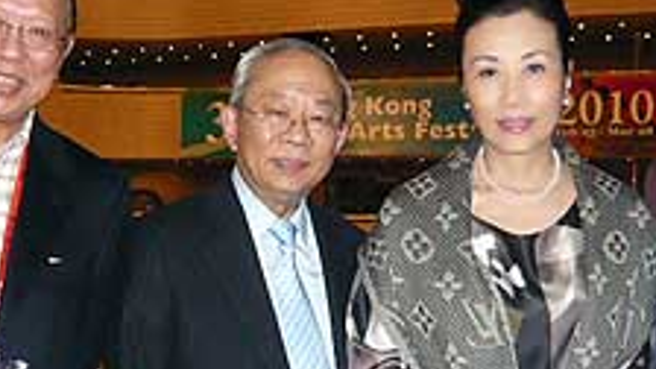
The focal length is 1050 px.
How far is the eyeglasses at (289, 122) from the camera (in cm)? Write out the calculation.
Edge pixels: (250, 120), (343, 126)
Physical span ~ 14.0 cm
Span in the image = sqrt((343 - 250)**2 + (126 - 120)**2) = 93 px
Distance = focal length * physical span / span in the image = 1050 * 14.0 / 93 = 158.1 cm
